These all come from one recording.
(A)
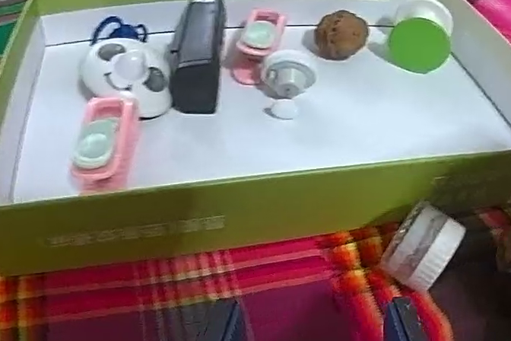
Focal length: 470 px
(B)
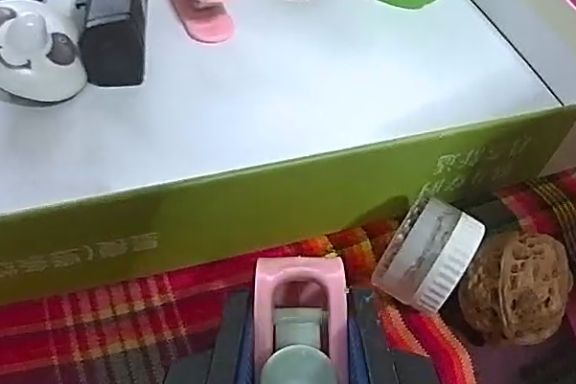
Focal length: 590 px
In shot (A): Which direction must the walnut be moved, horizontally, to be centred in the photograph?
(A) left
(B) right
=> (A) left
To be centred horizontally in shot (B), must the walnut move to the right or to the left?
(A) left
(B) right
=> (A) left
